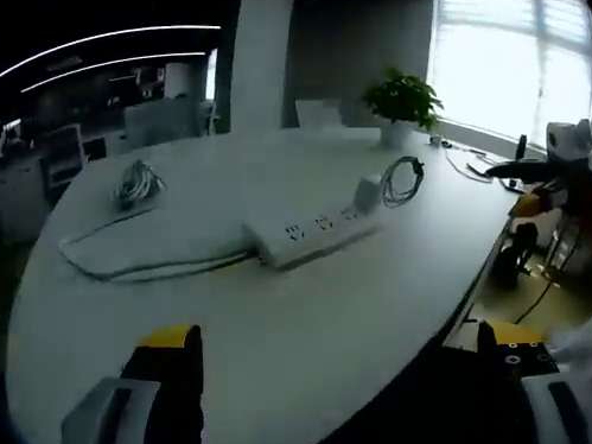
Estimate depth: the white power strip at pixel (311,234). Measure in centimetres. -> Close to 31.0 centimetres.
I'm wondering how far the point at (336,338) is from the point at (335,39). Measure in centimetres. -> They're about 341.7 centimetres apart.
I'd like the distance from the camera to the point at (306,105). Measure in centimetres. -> About 150.3 centimetres.
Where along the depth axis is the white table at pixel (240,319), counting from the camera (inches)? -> 8.6 inches.
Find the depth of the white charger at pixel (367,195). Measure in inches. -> I'd say 13.8 inches.
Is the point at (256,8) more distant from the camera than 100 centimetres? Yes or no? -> Yes.
